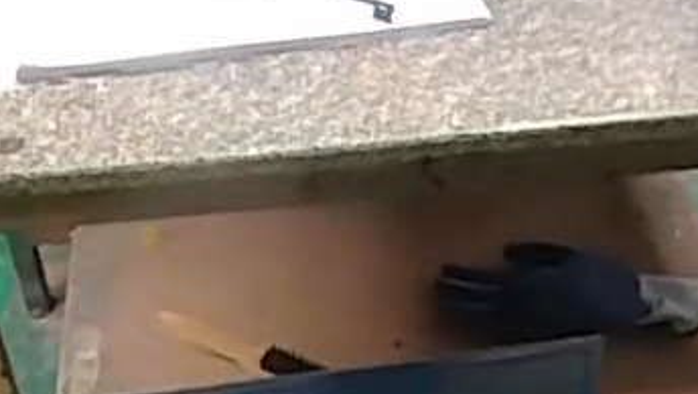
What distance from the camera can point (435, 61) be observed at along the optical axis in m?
0.699

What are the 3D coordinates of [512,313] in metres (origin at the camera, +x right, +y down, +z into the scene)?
(0.142, 0.102, 1.052)

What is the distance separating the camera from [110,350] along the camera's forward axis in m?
1.033

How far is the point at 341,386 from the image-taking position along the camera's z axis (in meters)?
0.784

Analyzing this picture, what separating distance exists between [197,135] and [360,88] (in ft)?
0.330

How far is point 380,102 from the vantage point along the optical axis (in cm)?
67.1

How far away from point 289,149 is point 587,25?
22.0cm

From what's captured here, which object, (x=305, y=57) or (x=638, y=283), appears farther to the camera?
(x=638, y=283)

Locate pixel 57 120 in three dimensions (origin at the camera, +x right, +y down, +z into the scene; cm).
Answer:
(-16.6, -4.3, 65.8)

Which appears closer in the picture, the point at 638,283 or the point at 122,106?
the point at 122,106

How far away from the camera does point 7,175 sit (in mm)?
626

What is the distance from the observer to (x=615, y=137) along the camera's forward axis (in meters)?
0.662

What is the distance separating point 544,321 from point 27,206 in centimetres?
54.3

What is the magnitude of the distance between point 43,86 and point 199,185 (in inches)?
4.70

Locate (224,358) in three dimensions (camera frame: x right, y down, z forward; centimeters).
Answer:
(-10.8, 13.9, 101.8)

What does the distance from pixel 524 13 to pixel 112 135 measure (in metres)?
0.272

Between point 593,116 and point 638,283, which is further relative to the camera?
point 638,283

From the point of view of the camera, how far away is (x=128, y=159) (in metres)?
0.634

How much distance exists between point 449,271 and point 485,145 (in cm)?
43.7

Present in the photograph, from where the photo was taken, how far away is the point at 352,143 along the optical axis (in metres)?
0.645

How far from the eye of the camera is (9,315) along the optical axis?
126.4 centimetres
